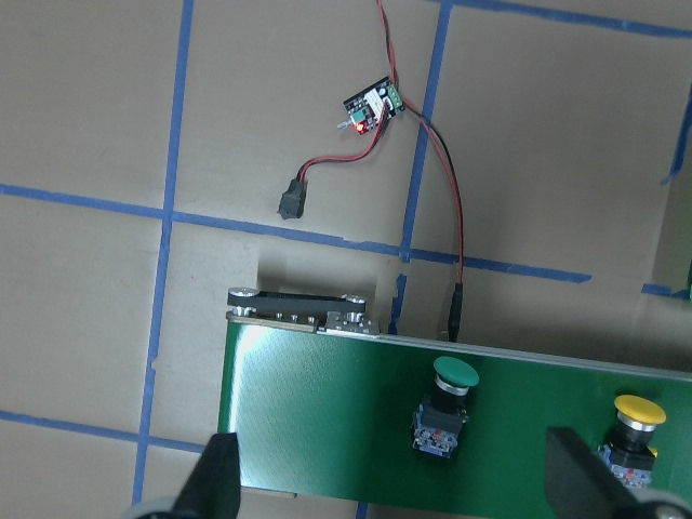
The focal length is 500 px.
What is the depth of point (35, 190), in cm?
50.2
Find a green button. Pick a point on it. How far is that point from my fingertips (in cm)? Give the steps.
Where the fingertips would meet: at (387, 441), depth ≈ 16.0 cm
Green button: at (452, 370), depth ≈ 41.3 cm
Forward = object depth − fingertip depth = 41.3 − 16.0 = 25.3 cm
Right of the fingertips ≈ 7.3 cm
Down from the fingertips ≈ 3.2 cm
Distance = √(forward² + right² + down²) = √(25.3² + 7.3² + 3.2²) = 26.5 cm
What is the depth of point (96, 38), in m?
0.481
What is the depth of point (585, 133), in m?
0.478
